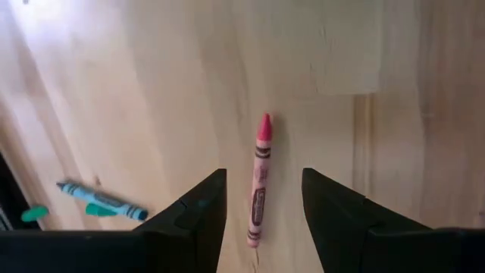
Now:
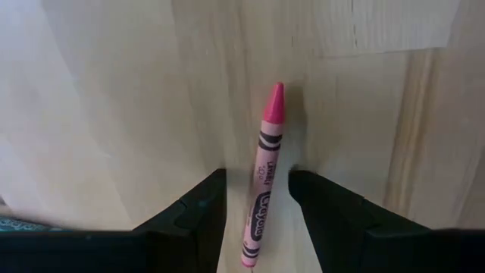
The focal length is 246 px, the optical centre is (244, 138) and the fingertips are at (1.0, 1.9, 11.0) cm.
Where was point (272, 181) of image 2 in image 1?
[265, 180]
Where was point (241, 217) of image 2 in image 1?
[246, 203]
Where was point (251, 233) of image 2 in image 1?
[252, 219]
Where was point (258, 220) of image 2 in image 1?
[256, 209]
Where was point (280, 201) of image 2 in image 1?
[275, 194]
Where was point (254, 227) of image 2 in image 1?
[253, 215]
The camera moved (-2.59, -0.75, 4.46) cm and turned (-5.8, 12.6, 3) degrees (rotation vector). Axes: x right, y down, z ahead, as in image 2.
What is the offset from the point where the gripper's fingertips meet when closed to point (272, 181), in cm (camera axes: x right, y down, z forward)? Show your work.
In image 1: (265, 180)
Lens distortion: small
Without the rotation = (265, 180) rotated by (5.8, -12.6, -3) degrees = (212, 155)
Shift in x = 212 − 272 = -60 px
Pixels from centre = 212 − 244 = -32 px
Depth = (focal length × move right − pixels from centre × move ahead) ÷ shift = (246 × (-2.59) − (-32) × 4.46) ÷ (-60) = (-637.14 − (-142.72)) ÷ (-60) = -494.42 ÷ (-60) = 8.2 cm
Right of the camera = (x − centre x) × depth ÷ focal length = (272 − 244) × 8.2 ÷ 246 = 0.9 cm
Down from the camera = (y − centre y) × depth ÷ focal length = (181 − 138) × 8.2 ÷ 246 = 1.4 cm
From the fingertips = (right, down, depth) − fingertips = (0.9, 1.4, 8.2) − (1.0, 1.9, 11.0) = (-0.1, -0.5, -2.8) cm
Between the fingers? maybe
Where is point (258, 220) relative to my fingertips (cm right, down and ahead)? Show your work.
In image 1: (256, 209)
Lens distortion: small
Without the rotation = (256, 209) rotated by (5.8, -12.6, -3) degrees = (205, 184)
Shift in x = 205 − 258 = -53 px
Pixels from centre = 205 − 244 = -39 px
Depth = (focal length × move right − pixels from centre × move ahead) ÷ shift = (246 × (-2.59) − (-39) × 4.46) ÷ (-53) = (-637.14 − (-173.94)) ÷ (-53) = -463.2 ÷ (-53) = 8.7 cm
Right of the camera = (x − centre x) × depth ÷ focal length = (258 − 244) × 8.7 ÷ 246 = 0.5 cm
Down from the camera = (y − centre y) × depth ÷ focal length = (220 − 138) × 8.7 ÷ 246 = 2.9 cm
From the fingertips = (right, down, depth) − fingertips = (0.5, 2.9, 8.7) − (1.0, 1.9, 11.0) = (-0.5, 1.0, -2.3) cm
Between the fingers? yes
